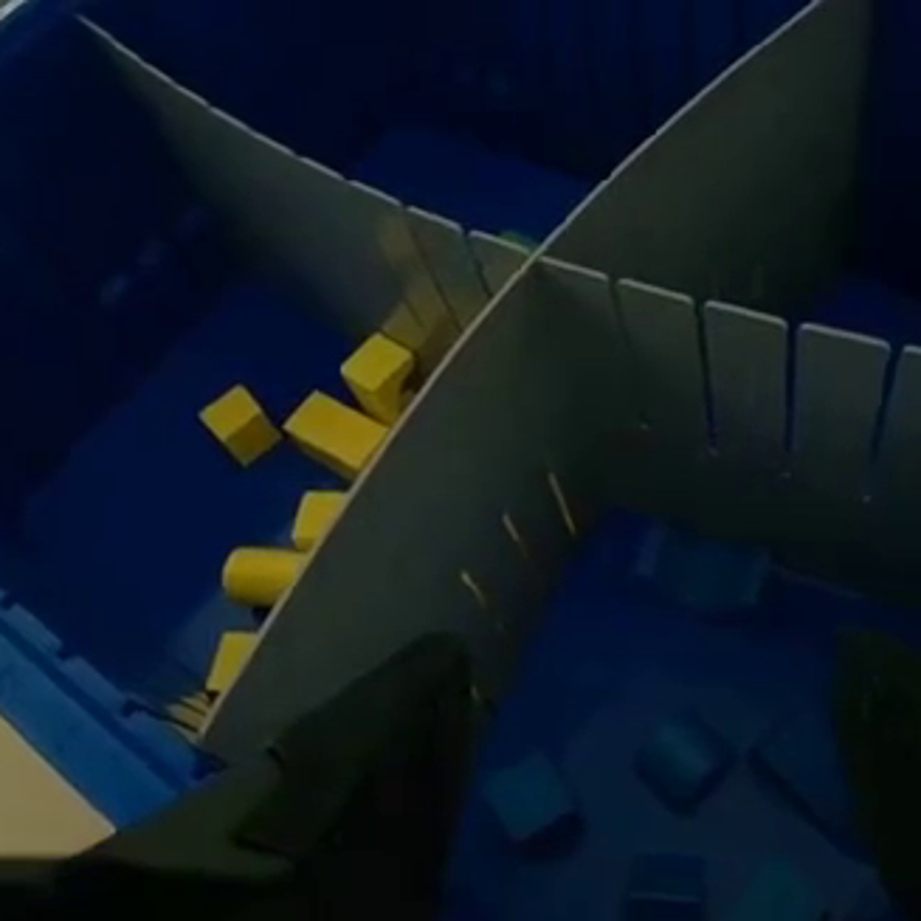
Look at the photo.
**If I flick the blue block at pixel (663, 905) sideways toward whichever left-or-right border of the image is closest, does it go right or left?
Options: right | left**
right

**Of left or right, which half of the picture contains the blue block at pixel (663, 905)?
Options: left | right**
right

